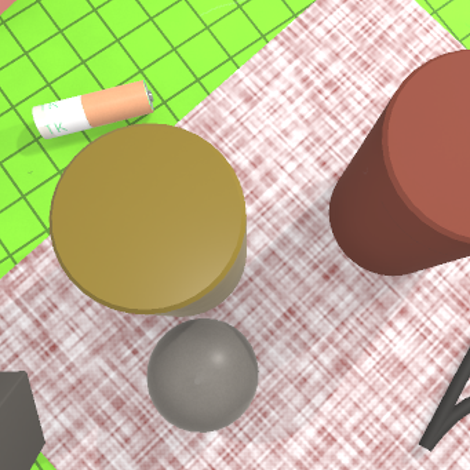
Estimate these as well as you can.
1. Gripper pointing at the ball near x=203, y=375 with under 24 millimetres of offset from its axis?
nope
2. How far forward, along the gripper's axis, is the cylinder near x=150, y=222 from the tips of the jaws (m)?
0.051
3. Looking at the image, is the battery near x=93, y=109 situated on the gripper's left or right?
left
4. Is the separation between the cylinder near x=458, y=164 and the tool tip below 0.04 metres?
nope
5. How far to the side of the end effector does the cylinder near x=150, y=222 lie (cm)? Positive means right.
-3.2
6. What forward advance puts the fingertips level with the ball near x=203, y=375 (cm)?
5.3
